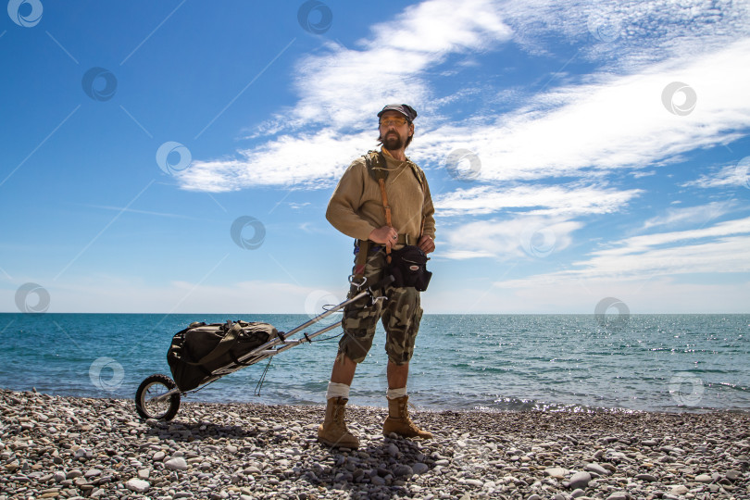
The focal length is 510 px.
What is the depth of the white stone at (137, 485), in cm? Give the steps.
Edge pixels: (125, 482), (148, 488)
Physical span ≈ 16.7 cm
Span in the image = √((148 - 125)² + (488 - 482)²) = 24 px
Distance from the camera = focal length · physical span / span in the image = 510 · 16.7 / 24 = 354.9 cm
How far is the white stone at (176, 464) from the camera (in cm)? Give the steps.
Edge pixels: (164, 463), (187, 464)
Physical span ≈ 17.6 cm
Span in the image = √((187 - 164)² + (464 - 463)²) = 23 px
Distance from the camera = focal length · physical span / span in the image = 510 · 17.6 / 23 = 390.3 cm
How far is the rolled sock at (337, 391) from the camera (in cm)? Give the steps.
Edge pixels: (326, 390), (349, 390)
Physical span ≈ 20.6 cm
Span in the image = 349 - 326 = 23 px
Distance from the camera = focal length · physical span / span in the image = 510 · 20.6 / 23 = 456.8 cm
